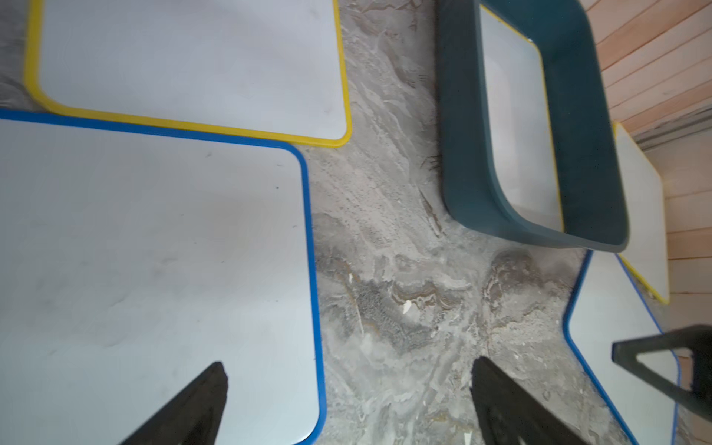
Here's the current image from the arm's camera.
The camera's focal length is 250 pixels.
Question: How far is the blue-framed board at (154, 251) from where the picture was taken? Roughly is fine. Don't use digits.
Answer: sixteen centimetres

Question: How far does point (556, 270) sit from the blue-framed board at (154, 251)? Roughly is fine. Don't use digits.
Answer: forty-four centimetres

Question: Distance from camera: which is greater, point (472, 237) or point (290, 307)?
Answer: point (472, 237)

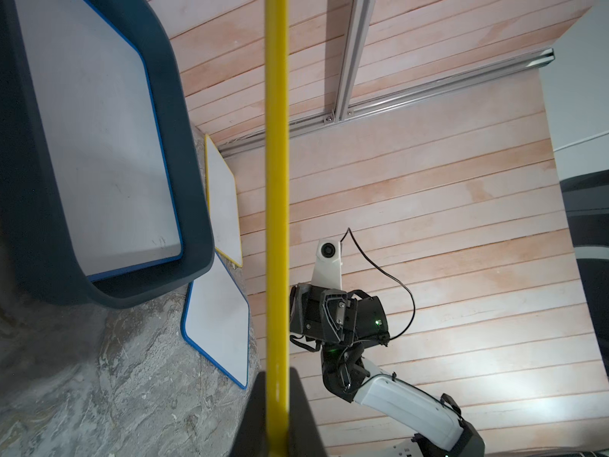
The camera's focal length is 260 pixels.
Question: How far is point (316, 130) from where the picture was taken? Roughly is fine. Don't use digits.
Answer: eighty-one centimetres

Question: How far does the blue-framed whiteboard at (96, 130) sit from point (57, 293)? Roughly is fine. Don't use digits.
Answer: seventeen centimetres

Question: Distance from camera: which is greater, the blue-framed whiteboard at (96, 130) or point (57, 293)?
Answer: the blue-framed whiteboard at (96, 130)

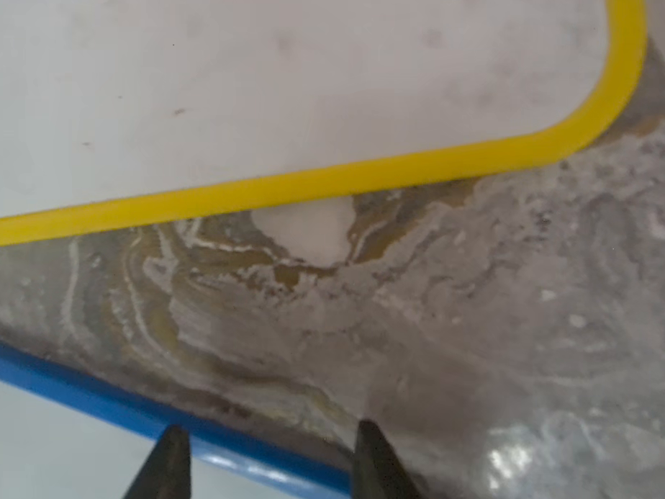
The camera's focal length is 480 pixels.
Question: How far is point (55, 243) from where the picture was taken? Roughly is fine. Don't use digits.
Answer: eleven centimetres

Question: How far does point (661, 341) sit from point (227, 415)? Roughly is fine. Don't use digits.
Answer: nine centimetres

